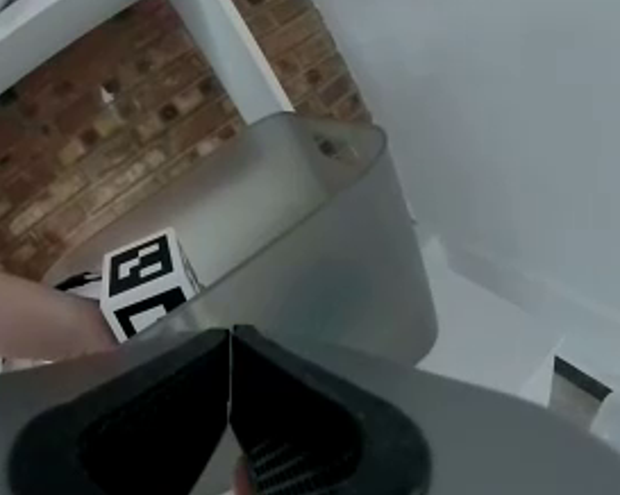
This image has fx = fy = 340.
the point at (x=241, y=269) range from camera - 19.4 centimetres
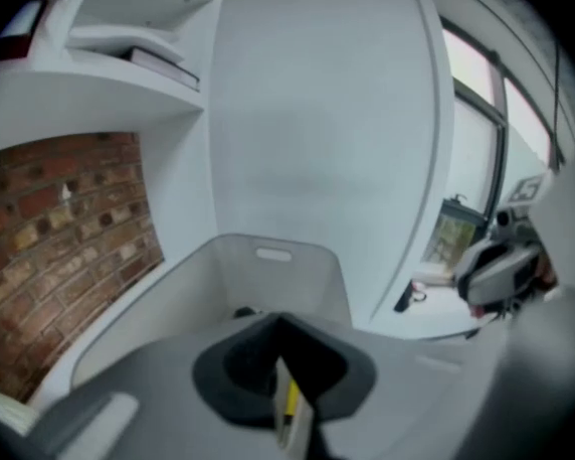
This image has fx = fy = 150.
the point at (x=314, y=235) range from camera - 67.3 centimetres
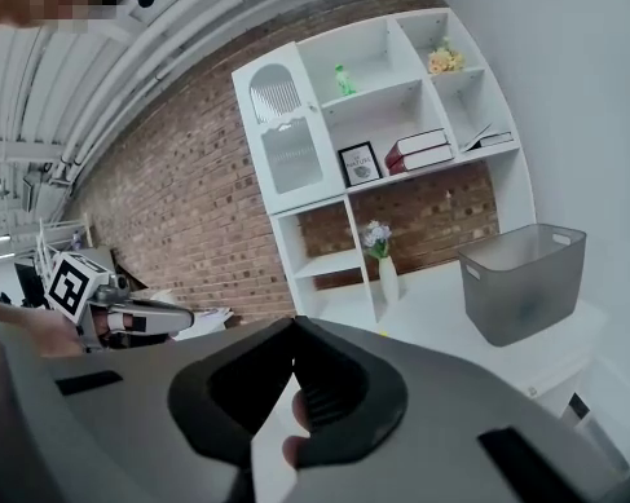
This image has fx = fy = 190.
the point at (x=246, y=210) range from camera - 106.4 centimetres
